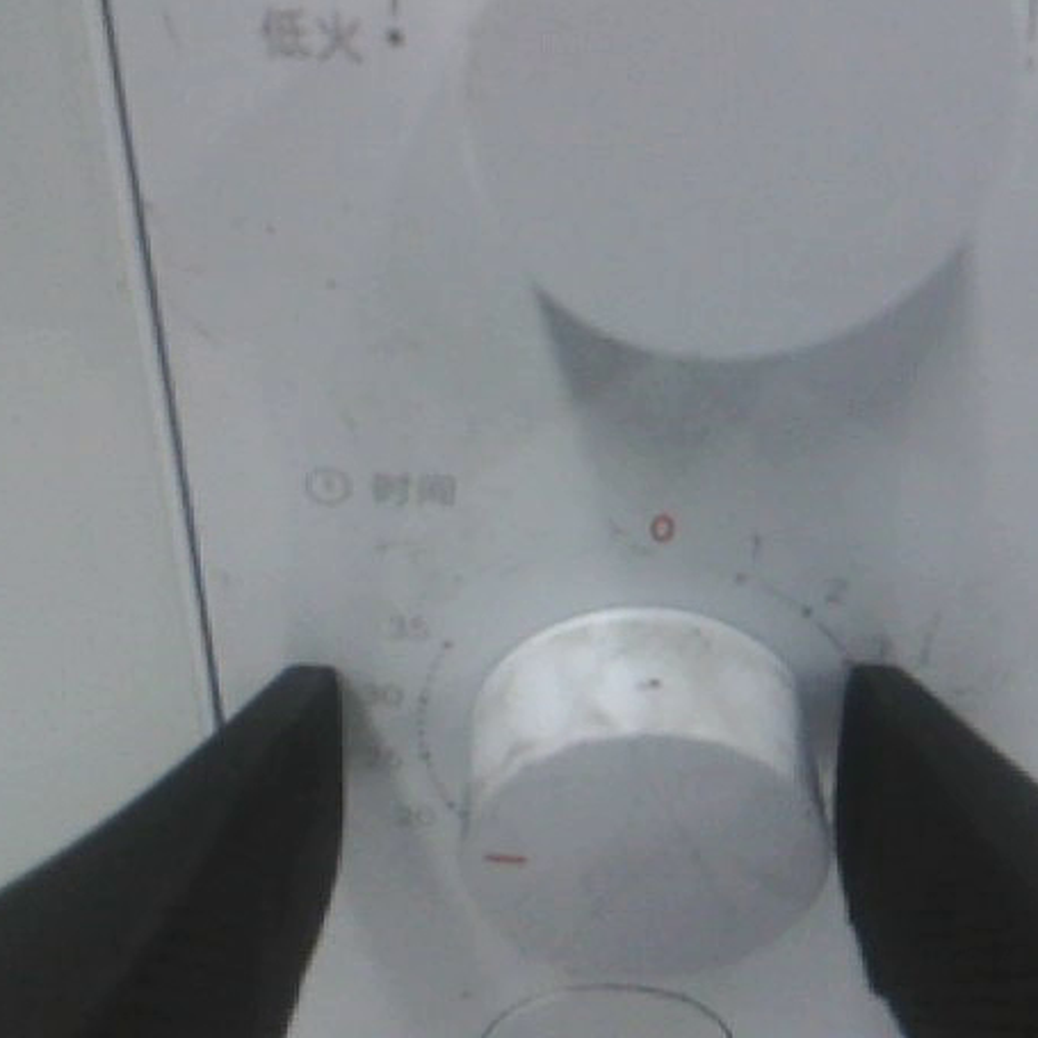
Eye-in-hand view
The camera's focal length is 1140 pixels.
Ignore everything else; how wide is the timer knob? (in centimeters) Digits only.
3.4
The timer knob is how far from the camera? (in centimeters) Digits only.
10.6
